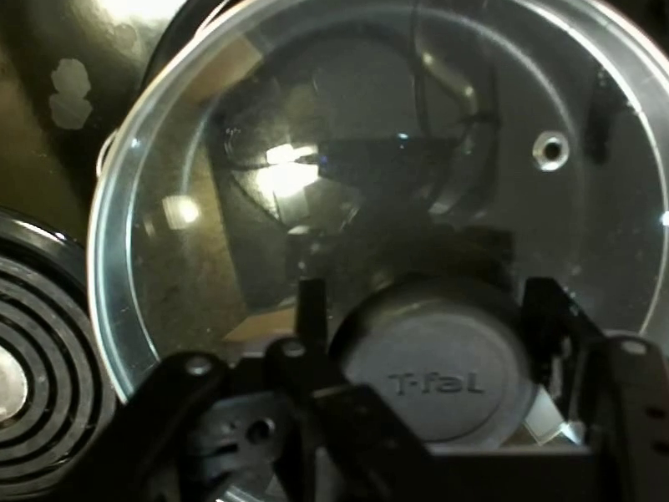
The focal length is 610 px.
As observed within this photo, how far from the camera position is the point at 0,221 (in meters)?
0.30

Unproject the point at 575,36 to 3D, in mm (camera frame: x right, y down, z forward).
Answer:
(71, -64, 185)

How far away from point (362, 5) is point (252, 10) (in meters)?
0.04

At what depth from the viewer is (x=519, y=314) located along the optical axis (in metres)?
0.16

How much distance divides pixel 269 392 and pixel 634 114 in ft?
0.49

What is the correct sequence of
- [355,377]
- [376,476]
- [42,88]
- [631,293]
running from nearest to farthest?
[376,476] < [355,377] < [631,293] < [42,88]

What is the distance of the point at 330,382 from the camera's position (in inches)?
4.37

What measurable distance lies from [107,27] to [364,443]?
24.8cm

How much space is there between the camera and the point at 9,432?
0.33m

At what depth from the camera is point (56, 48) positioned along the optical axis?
276 mm

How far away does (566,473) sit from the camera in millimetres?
93

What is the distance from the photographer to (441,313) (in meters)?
0.15

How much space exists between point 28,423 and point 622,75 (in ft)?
1.06

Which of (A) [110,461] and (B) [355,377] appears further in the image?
(B) [355,377]

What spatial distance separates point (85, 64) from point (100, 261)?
0.397 ft

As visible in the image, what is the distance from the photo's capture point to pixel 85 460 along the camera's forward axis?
0.09 meters

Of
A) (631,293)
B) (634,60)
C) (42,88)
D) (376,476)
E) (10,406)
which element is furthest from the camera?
(10,406)

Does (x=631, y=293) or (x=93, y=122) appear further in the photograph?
(x=93, y=122)

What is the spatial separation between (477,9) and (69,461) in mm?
308

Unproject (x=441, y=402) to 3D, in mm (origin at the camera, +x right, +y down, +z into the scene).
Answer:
(27, 38, 156)

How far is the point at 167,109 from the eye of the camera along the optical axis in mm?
195

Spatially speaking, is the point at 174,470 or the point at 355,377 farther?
the point at 355,377

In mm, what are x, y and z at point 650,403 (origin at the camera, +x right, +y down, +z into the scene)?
(51, 25, 100)
